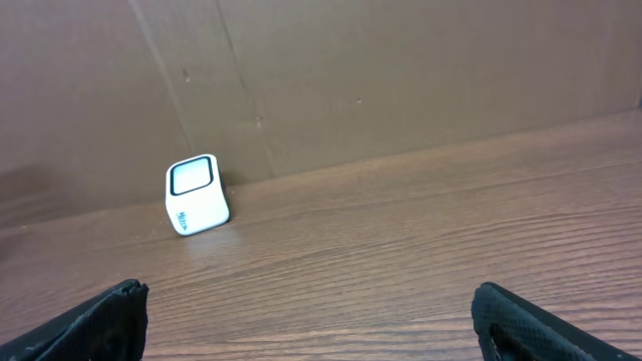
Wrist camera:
what depth is point (82, 110) at Answer: 62.9 centimetres
Quick check: how far is the brown wall located at (402, 81) from point (139, 147)? Answer: 52.7 centimetres
Can you measure point (395, 60) to point (82, 110)? Answer: 59.9 centimetres
